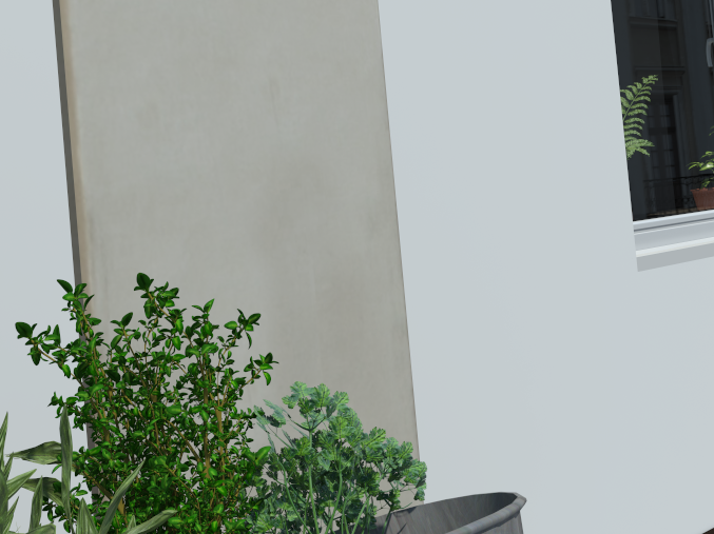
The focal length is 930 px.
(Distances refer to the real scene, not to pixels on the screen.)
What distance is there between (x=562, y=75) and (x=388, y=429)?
1006 millimetres

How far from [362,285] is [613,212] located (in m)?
0.90

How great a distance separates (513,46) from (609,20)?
0.38 m

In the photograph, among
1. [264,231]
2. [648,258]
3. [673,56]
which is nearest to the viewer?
[264,231]

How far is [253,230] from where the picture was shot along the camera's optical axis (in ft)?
5.41

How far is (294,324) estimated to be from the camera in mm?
1703

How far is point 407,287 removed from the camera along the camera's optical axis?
6.49 feet

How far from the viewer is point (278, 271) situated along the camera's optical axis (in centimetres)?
168

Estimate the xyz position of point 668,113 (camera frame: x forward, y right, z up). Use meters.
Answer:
(2.75, 0.94, 0.46)

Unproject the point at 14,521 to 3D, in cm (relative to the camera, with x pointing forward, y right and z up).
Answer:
(151, -53, -39)

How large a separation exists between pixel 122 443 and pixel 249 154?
107 cm

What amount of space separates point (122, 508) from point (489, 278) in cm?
161

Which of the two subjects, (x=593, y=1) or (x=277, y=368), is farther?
(x=593, y=1)

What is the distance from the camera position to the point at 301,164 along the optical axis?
1.71 m

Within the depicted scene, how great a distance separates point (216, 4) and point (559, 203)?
41.0 inches

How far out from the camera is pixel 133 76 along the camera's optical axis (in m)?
1.51

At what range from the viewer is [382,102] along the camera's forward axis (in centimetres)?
182

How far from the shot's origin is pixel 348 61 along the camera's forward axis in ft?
5.80

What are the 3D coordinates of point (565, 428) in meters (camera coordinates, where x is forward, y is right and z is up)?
(2.27, 0.50, -0.38)

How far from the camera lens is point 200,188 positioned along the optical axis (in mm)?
1586

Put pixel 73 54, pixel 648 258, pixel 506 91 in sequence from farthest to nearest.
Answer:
1. pixel 648 258
2. pixel 506 91
3. pixel 73 54

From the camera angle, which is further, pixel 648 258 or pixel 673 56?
pixel 673 56
